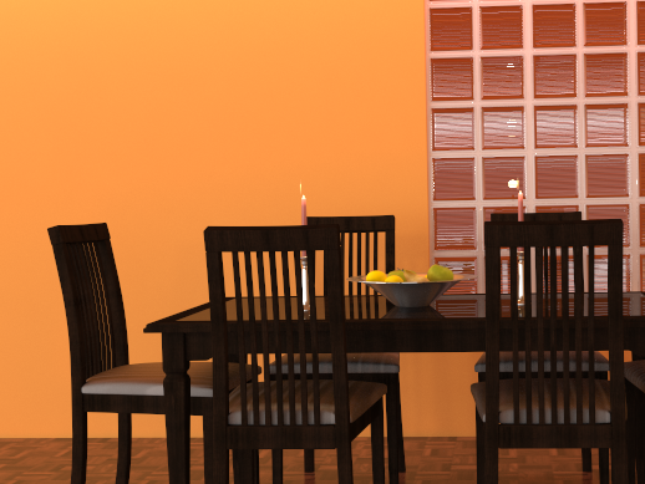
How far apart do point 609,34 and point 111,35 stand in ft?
5.82

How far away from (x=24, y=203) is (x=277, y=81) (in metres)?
1.03

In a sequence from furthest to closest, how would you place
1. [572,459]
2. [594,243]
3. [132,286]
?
[132,286], [572,459], [594,243]

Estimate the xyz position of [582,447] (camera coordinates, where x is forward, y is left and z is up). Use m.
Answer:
(2.25, -0.54, -0.43)

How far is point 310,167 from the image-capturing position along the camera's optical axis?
13.0ft

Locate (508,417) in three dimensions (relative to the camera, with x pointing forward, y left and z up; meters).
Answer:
(2.29, -0.39, -0.37)

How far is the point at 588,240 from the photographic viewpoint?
217 cm

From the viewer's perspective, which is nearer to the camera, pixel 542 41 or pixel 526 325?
pixel 526 325

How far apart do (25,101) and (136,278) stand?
76cm

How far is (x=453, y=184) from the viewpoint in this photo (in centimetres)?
389

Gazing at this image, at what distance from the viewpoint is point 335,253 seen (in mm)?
2271

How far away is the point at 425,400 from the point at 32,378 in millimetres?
1441

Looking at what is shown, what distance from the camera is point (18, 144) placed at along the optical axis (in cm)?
412

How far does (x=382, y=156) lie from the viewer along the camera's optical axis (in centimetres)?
391

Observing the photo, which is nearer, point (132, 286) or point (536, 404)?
point (536, 404)

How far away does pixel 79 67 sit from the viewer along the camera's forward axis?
13.4ft

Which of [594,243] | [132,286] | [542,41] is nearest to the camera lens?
[594,243]

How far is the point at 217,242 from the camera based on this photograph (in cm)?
230

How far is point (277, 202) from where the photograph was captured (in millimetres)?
3976

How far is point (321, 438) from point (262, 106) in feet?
6.17

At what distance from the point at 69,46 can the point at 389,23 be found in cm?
116

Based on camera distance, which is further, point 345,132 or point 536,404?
point 345,132

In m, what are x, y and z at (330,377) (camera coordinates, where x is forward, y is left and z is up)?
(3.06, -0.02, -0.38)
